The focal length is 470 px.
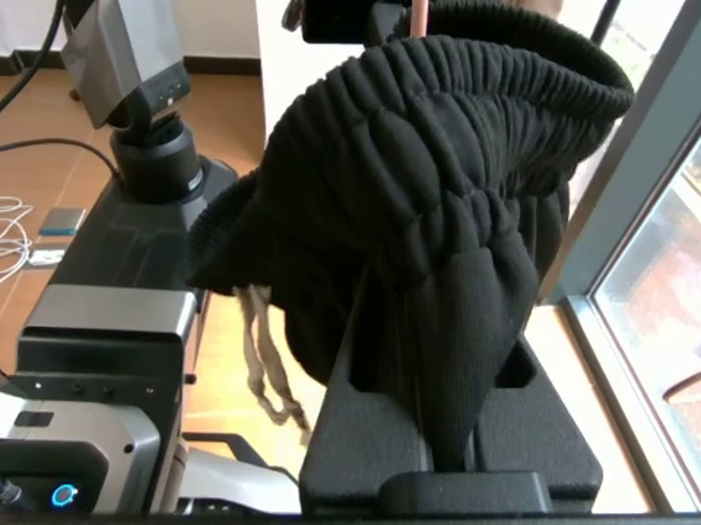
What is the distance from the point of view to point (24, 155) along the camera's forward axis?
2094mm

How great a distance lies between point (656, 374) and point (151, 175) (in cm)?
141.3

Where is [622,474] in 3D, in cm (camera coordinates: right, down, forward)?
(75.3, 58.8, 124.4)

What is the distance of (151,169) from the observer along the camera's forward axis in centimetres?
50.4

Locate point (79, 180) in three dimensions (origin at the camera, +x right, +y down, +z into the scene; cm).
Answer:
(-111.7, -34.2, 202.8)

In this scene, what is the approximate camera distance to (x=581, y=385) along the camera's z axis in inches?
55.87

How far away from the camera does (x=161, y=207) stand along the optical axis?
53.9cm

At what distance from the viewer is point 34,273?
1.68m

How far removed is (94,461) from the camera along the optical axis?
1.276 ft

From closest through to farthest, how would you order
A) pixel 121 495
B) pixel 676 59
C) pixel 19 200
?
1. pixel 121 495
2. pixel 676 59
3. pixel 19 200

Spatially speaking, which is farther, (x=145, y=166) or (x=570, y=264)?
(x=570, y=264)

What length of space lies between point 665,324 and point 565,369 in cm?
32.5

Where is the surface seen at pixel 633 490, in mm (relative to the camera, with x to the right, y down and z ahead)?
(766, 620, 1216)

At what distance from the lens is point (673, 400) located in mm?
1242

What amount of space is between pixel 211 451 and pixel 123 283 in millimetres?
738

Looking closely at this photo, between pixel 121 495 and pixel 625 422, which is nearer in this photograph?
pixel 121 495

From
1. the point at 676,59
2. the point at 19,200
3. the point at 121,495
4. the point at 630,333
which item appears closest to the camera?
the point at 121,495

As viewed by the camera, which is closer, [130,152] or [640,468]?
[130,152]

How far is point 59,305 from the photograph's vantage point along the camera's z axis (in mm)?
462

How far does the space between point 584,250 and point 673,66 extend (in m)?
0.58

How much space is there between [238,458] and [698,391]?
1.16 metres

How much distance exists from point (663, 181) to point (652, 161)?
8.2cm

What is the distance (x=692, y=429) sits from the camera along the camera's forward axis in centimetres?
117.8
